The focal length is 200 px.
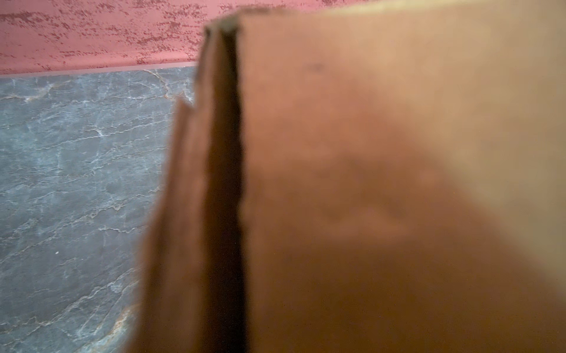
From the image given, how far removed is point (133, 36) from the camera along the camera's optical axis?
0.264 meters

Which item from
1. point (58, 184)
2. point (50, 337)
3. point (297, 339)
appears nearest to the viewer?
point (297, 339)

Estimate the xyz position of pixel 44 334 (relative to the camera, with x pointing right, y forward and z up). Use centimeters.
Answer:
(-19.7, 16.6, -12.5)

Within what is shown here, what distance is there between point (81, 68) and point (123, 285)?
0.913 ft

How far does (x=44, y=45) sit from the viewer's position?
26.4cm

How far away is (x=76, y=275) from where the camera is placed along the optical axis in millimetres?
182

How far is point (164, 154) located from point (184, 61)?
0.152 m

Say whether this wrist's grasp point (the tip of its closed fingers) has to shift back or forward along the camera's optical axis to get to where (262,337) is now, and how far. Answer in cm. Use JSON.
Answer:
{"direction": "back", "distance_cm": 5.6}

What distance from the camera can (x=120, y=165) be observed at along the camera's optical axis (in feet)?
0.724

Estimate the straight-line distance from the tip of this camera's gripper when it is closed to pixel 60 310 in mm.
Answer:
214

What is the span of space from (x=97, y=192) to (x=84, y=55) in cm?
20.6

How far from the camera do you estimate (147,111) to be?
246mm

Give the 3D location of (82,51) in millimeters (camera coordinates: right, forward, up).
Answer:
(-274, 275, 161)

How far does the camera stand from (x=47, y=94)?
0.257m

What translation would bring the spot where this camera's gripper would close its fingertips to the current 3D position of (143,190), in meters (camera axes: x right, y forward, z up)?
(-0.145, 0.117, 0.036)

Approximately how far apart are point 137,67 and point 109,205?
7.14 inches

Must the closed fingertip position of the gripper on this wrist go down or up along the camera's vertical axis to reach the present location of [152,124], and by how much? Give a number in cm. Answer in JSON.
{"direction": "up", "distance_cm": 10.8}

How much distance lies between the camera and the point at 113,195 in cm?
20.9

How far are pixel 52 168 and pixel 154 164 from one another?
0.366 feet

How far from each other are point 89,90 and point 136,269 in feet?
0.758

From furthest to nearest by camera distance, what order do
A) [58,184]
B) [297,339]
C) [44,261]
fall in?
[58,184] > [44,261] > [297,339]

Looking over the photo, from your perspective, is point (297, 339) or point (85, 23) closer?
point (297, 339)

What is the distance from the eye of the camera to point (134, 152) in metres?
0.227

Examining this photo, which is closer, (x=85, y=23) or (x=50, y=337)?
(x=50, y=337)

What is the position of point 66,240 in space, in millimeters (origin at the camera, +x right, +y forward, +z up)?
(-208, 193, -60)

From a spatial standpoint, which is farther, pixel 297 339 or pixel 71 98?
pixel 71 98

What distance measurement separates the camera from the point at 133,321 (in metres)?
0.169
